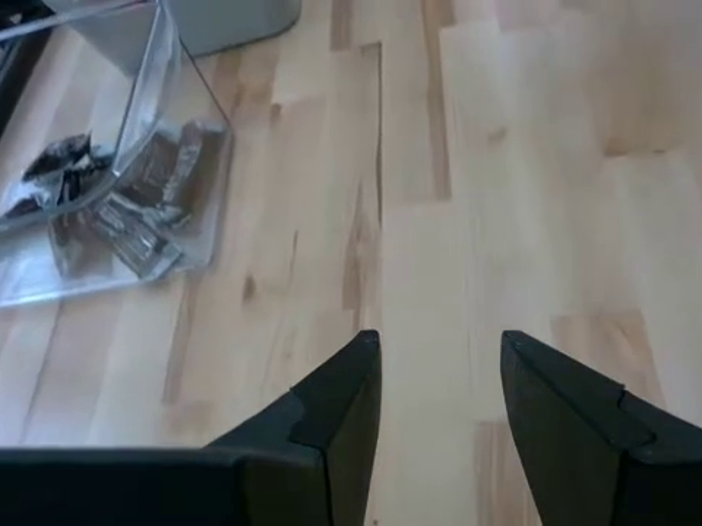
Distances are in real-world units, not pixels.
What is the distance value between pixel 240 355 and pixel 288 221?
0.09 m

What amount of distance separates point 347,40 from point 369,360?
0.35 meters

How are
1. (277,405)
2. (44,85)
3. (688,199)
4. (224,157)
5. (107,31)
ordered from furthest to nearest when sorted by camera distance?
(44,85) > (107,31) > (224,157) > (688,199) > (277,405)

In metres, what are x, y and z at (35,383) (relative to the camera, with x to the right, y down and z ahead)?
(-0.196, 0.076, 0.315)

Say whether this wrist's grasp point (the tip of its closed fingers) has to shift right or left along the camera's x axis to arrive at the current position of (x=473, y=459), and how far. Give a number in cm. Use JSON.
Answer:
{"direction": "right", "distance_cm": 3.5}

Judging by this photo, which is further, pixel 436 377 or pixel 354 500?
pixel 436 377

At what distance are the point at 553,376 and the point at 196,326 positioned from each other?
0.25 m

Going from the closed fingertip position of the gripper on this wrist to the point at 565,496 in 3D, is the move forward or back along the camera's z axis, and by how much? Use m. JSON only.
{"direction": "back", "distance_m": 0.037}

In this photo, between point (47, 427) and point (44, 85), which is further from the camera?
point (44, 85)

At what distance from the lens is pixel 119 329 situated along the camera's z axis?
1.030 feet

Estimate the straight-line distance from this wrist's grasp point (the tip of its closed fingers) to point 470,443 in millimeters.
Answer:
129

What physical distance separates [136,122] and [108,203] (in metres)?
0.13

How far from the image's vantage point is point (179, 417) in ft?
0.89

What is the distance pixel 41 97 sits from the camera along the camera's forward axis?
475mm

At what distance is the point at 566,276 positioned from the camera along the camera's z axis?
234 millimetres

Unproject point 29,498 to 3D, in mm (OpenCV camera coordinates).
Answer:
(-24, 18, 38)

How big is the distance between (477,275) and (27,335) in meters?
0.30

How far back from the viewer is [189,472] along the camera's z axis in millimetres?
36

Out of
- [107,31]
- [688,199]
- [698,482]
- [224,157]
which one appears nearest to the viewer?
[698,482]

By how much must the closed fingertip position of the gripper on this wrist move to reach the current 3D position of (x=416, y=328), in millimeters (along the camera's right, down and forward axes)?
(14, 14, 141)

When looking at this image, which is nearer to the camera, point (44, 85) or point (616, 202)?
point (616, 202)

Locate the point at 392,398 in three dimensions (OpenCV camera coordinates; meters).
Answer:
(0.021, 0.068, 0.236)

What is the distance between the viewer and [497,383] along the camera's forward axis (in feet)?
0.73

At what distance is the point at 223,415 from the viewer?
263 mm

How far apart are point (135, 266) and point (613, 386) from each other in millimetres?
307

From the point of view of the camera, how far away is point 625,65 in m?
0.28

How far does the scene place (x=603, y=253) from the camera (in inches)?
9.17
